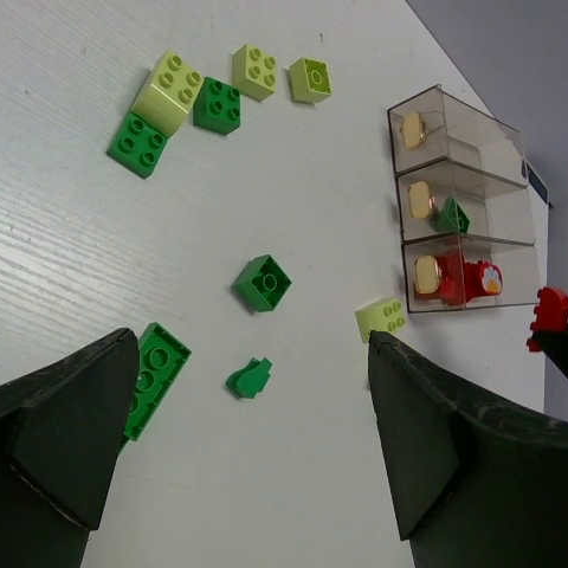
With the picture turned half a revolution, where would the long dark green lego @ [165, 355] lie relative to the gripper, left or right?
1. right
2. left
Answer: 1
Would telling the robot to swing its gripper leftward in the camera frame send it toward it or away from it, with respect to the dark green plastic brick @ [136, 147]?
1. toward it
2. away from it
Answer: 1
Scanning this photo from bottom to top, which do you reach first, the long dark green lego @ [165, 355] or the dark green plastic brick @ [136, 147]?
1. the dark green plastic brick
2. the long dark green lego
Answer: 2
